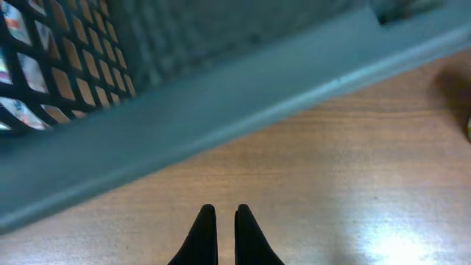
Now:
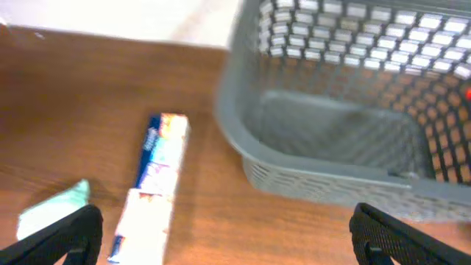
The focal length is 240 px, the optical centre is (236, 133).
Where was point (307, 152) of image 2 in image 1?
[221, 21]
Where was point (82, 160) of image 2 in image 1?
out of view
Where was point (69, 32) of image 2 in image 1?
out of view
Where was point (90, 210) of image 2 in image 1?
on the gripper
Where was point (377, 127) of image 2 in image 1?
out of view
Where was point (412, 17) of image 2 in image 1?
out of view
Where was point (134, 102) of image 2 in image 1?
out of view
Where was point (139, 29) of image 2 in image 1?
out of view
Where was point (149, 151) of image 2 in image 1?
out of view
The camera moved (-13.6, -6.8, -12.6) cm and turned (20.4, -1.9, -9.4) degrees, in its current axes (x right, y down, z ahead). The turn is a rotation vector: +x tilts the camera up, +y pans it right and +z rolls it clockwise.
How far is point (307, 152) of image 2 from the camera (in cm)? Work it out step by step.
Match in image 1: (221, 21)
Lens distortion: small
Without the rotation = (221, 21) rotated by (-20.4, 1.9, 9.4) degrees = (240, 113)
Parallax in x = 240 − 307 = -67 px
Pixels from centre = 240 − 236 = 4 px
Depth = (focal length × move right − pixels from centre × move ahead) ÷ parallax = (240 × (-13.6) − 4 × (-12.6)) ÷ (-67) = (-3264 − (-50.4)) ÷ (-67) = -3213.6 ÷ (-67) = 48.0 cm
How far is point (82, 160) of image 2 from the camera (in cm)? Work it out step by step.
Match in image 1: out of view, so can't triangulate
Estimated depth ≈ 48.0 cm
